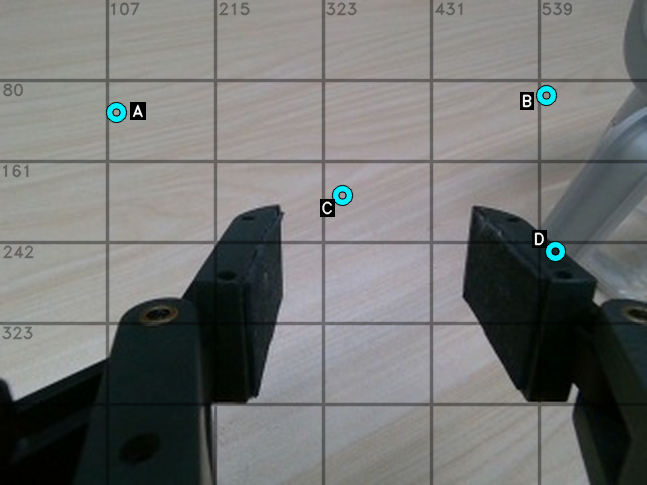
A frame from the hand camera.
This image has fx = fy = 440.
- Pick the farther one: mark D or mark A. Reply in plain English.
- Farther: mark A
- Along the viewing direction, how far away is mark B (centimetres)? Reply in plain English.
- 32 cm.
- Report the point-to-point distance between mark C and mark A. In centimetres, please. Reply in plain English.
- It comes to 15 cm.
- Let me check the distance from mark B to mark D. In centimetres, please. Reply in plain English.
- 29 cm or so.
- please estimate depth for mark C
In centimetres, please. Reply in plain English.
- I'd say 24 cm.
